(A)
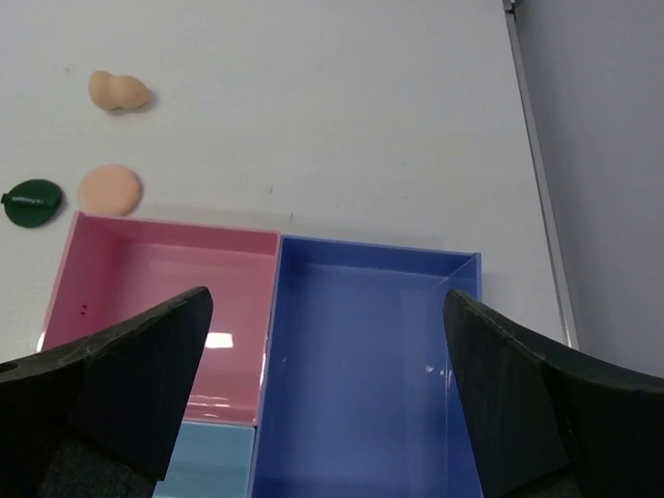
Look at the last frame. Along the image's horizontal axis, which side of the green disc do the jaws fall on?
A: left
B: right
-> B
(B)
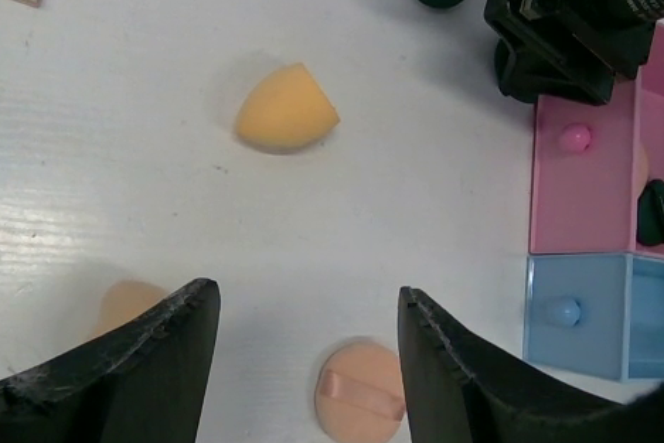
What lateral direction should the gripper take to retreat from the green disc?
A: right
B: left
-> B
